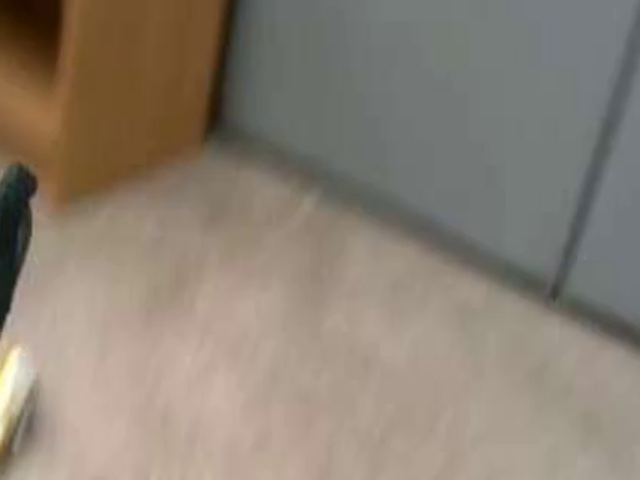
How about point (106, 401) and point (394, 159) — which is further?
point (394, 159)

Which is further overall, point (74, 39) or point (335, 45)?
point (335, 45)

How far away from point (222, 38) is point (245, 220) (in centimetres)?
27.3

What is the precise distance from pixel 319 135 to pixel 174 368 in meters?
0.48

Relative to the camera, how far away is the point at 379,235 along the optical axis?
1.04 m

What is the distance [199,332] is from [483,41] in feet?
1.64

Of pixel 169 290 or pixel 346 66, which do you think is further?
pixel 346 66

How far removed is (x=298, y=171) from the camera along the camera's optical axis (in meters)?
1.13

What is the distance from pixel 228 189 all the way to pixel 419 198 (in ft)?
0.93

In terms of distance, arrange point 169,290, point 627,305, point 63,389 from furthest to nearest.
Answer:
point 627,305, point 169,290, point 63,389

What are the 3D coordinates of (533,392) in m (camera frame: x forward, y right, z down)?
(0.847, 0.244, 0.132)

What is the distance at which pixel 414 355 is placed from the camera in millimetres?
836

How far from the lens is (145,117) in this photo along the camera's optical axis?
96.5cm

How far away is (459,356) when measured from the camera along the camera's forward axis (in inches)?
33.78

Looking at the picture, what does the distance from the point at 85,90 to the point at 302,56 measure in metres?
0.35

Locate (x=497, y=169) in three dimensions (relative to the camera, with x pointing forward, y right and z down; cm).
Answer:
(102.8, 24.6, -7.4)

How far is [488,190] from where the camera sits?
1.04 meters

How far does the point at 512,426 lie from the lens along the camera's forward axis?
782 millimetres

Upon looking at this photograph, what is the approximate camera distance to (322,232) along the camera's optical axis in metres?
0.99

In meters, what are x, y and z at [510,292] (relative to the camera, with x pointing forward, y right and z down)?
(1.030, 0.265, 0.055)

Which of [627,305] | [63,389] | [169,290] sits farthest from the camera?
[627,305]

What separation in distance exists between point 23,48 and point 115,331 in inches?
17.85

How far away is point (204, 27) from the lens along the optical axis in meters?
1.02
